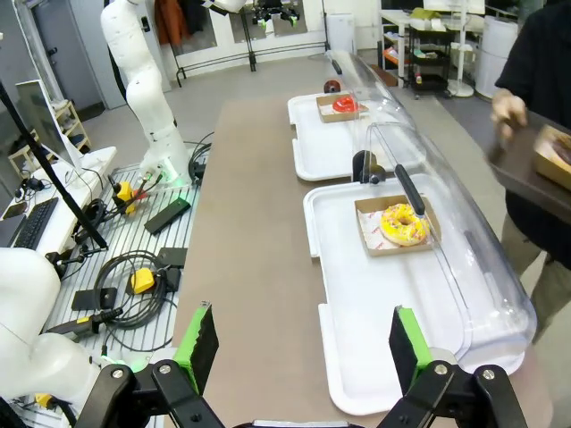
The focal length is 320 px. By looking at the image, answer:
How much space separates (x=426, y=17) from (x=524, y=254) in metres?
2.93

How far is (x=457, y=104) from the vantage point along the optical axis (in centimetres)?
270.9

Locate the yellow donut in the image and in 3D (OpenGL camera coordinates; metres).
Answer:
[404, 224], at (0.221, -0.019, -0.576)

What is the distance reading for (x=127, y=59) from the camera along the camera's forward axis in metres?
0.79

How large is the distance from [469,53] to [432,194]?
3.43 m

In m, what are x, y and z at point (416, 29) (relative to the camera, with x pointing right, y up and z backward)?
(1.255, 1.776, -2.585)

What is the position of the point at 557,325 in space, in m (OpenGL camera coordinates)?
(1.336, -0.537, -1.112)

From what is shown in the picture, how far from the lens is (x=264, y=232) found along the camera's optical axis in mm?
655

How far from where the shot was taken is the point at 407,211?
0.59m

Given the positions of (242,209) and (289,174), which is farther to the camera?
(289,174)

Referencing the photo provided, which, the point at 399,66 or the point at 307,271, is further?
the point at 399,66

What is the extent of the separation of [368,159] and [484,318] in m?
0.42

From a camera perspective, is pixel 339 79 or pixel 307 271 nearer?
pixel 307 271

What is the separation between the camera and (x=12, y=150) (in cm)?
209.1

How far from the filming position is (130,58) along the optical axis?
2.599 feet

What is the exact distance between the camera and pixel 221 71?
4.06 m

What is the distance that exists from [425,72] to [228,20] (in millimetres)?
2565

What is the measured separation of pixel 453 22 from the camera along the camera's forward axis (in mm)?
2529
